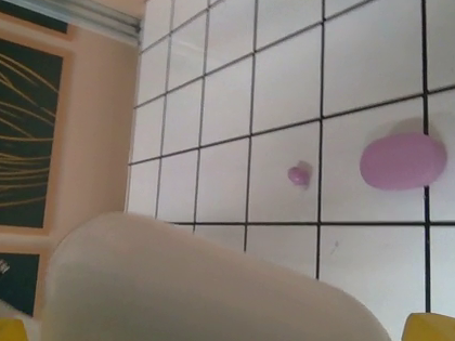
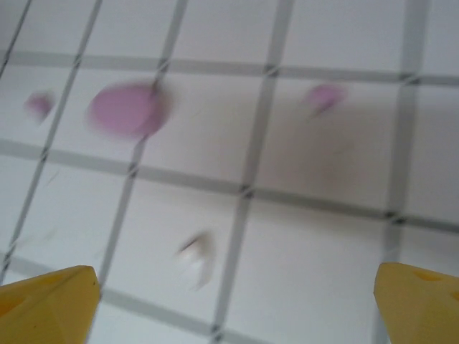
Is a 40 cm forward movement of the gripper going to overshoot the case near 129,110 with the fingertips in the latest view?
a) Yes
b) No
a)
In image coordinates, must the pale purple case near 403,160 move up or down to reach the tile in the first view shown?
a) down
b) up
b)
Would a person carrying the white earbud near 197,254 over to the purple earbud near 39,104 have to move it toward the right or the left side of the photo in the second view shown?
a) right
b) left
b)
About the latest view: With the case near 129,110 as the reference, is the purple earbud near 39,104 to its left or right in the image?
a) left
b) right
a)
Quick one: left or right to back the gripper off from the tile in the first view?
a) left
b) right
a)
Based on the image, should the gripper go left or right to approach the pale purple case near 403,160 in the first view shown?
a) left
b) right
b)
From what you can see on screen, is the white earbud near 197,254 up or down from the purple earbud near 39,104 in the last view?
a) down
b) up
a)
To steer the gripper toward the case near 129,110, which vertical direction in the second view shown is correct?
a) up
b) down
a)
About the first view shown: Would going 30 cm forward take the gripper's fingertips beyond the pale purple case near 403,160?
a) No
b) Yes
b)
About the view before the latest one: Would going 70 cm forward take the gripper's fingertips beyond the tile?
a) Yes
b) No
a)
